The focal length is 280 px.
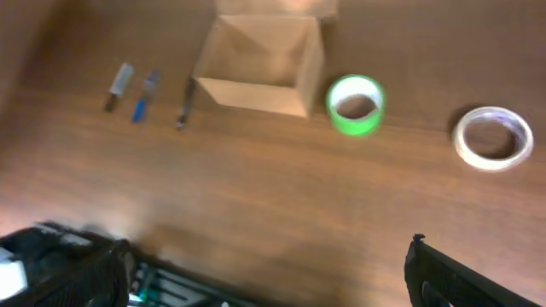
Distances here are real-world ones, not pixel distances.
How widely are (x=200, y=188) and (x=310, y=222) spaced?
0.725ft

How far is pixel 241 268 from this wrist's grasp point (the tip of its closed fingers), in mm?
407

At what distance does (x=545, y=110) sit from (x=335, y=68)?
33.0 centimetres

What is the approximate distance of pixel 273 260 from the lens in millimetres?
457

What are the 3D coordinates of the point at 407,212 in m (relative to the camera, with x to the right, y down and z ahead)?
(0.210, 0.093, 0.424)

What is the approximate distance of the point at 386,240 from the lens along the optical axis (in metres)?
0.420

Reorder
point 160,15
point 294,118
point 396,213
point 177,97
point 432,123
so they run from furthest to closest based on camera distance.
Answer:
point 160,15 → point 177,97 → point 294,118 → point 432,123 → point 396,213

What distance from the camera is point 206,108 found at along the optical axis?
0.599 m

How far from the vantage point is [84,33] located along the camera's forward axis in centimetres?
82.3

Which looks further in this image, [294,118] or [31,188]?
[31,188]

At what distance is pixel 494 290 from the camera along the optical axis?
0.206 ft

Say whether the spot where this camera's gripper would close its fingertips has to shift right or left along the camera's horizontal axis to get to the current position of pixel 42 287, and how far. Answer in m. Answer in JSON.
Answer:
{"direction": "left", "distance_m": 0.052}

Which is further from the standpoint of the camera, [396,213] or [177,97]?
[177,97]

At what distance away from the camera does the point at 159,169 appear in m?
0.582

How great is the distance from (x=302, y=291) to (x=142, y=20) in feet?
2.576

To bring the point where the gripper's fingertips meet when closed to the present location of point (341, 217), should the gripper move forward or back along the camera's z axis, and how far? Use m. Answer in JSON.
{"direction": "forward", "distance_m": 0.354}

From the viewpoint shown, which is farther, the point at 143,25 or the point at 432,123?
the point at 143,25

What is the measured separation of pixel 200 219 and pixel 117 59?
0.519 metres

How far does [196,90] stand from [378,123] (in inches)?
15.40

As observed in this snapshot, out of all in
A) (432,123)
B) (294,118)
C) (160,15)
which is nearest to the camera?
(432,123)

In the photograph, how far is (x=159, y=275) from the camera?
0.486 meters

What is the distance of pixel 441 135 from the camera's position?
17.57 inches

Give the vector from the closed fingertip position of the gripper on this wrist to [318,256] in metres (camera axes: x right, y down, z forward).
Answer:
(0.077, 0.130, 0.345)

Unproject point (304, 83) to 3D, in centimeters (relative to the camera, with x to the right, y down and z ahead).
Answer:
(5.5, -11.3, 45.1)

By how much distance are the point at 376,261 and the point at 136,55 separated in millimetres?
729

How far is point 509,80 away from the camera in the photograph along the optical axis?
0.444 meters

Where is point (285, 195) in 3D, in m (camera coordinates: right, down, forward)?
(0.026, 0.076, 0.487)
